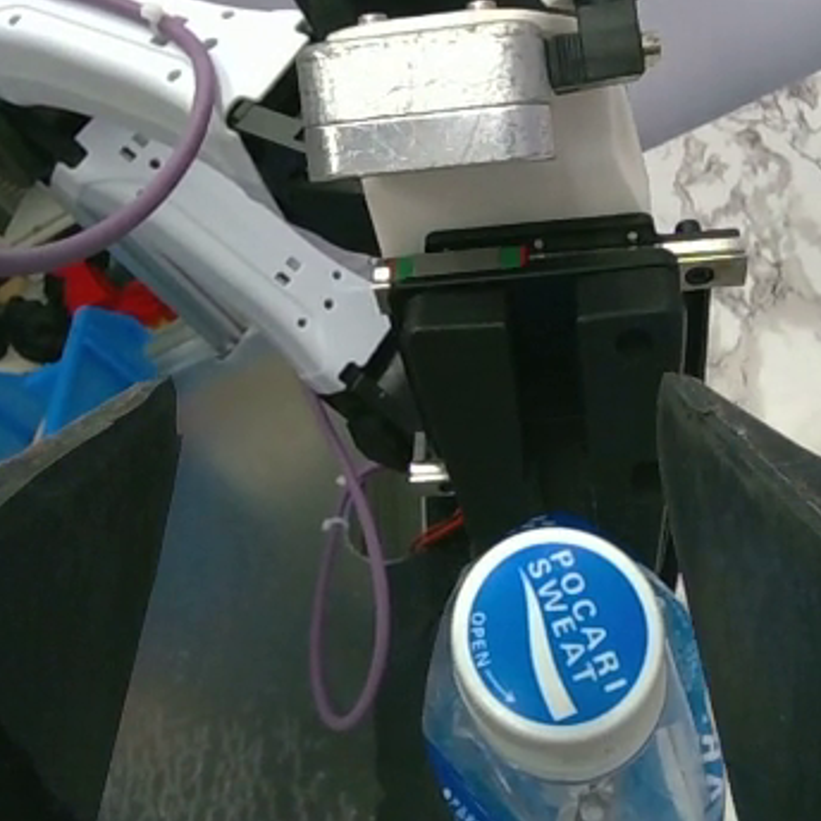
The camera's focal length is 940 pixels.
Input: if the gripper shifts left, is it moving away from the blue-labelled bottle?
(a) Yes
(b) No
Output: (a)
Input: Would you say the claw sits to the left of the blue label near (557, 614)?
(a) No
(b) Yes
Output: (b)
